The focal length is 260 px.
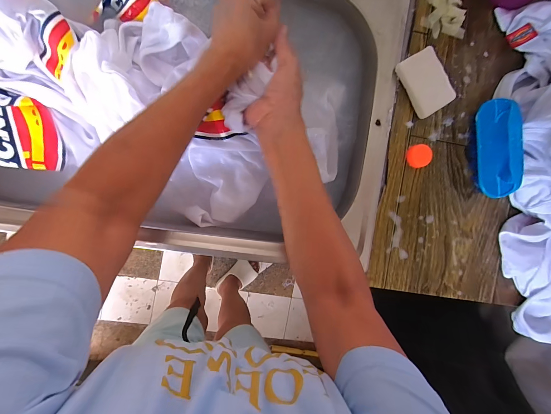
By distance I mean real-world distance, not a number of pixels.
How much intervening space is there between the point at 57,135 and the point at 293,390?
1.338 feet

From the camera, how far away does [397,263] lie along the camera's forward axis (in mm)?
367

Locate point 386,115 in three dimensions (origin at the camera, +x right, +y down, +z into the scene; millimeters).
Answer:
(150, -124, 350)

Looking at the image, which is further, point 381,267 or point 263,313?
point 263,313

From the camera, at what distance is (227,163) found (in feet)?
1.20

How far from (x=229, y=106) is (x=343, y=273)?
0.797ft

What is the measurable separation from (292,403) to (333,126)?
340mm

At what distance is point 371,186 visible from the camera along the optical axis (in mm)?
355

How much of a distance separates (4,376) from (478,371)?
92.1 centimetres

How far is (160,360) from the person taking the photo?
20.0 centimetres

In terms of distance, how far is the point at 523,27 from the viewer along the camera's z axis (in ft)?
1.14

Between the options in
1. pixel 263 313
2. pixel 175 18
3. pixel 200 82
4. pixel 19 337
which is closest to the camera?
pixel 19 337

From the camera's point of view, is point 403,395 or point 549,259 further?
point 549,259

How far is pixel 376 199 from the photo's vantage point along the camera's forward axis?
1.162ft

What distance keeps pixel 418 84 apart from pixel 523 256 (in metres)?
0.28

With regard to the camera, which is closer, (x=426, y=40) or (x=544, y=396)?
(x=426, y=40)

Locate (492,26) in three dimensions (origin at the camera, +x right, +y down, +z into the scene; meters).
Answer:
(0.305, -0.254, 0.363)

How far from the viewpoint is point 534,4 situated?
33.5cm

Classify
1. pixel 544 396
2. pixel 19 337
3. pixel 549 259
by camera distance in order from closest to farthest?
pixel 19 337, pixel 549 259, pixel 544 396

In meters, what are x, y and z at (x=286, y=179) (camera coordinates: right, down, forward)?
(0.013, -0.033, 0.307)

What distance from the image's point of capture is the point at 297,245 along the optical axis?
0.31 meters

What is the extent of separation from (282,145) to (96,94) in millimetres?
237

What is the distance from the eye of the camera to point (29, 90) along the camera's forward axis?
1.060 feet
